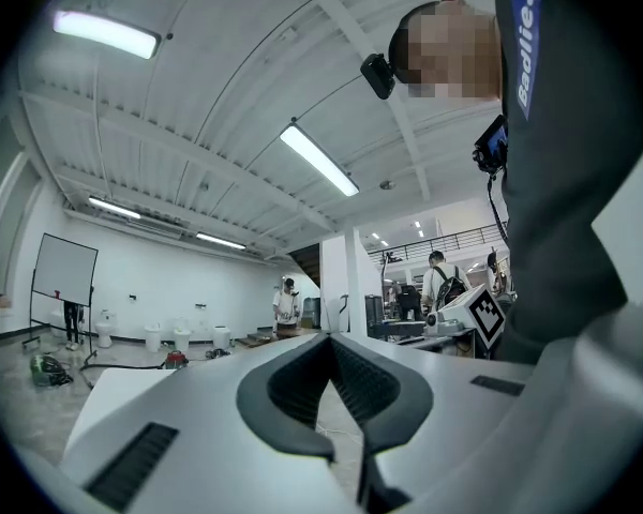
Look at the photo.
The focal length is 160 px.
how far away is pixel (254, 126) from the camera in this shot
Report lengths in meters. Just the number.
1.391

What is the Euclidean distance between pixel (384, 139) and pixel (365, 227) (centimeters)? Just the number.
203.7

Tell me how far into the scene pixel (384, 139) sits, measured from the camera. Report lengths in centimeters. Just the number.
156.4

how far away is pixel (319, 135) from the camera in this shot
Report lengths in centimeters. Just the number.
155.6

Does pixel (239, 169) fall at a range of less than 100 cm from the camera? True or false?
False

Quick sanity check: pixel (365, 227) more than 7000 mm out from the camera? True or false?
False

